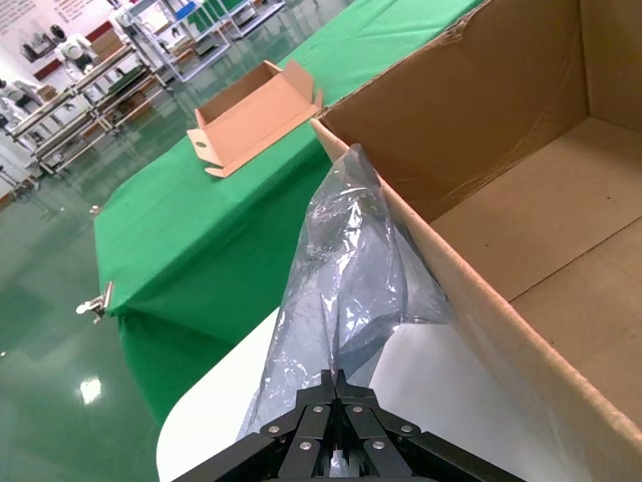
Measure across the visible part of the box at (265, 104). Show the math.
Actual size ≈ 29.4 cm
Opposite edges: (197, 153), (308, 74)
Apparent size = √((308 − 197)² + (153 − 74)²) = 136 px
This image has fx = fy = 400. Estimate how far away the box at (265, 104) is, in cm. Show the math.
Depth = focal length × actual size ÷ apparent size = 400 × 29.4 ÷ 136 = 86.5 cm
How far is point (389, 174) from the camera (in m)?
0.342
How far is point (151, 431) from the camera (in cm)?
151.9
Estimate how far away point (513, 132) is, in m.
0.371
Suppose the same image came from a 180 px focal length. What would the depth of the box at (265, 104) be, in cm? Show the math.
Depth = focal length × actual size ÷ apparent size = 180 × 29.4 ÷ 136 = 38.9 cm
